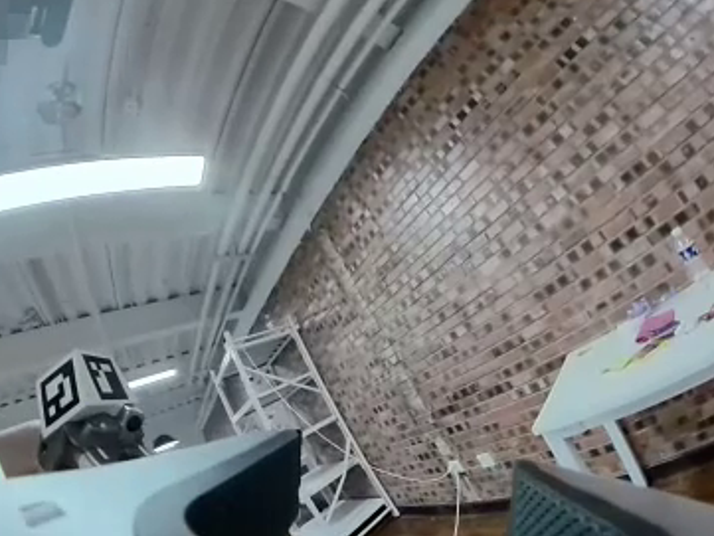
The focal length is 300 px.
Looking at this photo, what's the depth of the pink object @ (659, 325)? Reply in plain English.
I'd estimate 74.7 cm.

